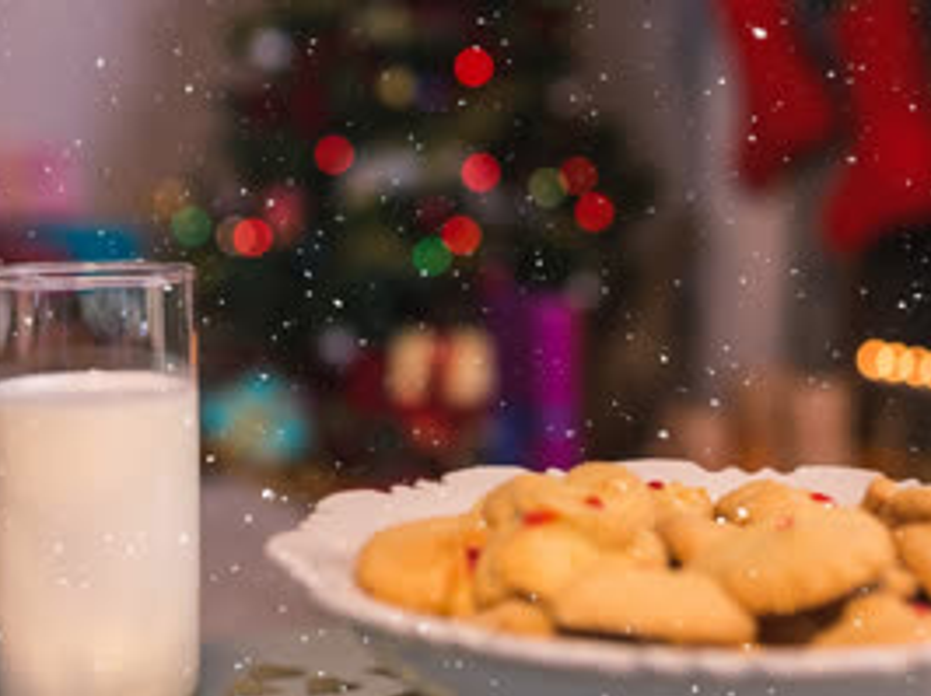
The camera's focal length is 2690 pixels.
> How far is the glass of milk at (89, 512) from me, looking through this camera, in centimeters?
The glass of milk at (89, 512) sits about 81.5 centimeters away.
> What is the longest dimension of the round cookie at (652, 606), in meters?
Probably 0.051 meters.
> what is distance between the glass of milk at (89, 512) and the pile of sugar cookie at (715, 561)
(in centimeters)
Approximately 21.5 centimeters.
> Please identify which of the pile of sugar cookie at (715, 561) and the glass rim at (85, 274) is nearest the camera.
It's the pile of sugar cookie.
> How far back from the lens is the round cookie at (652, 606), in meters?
Somewhere near 0.680 meters.
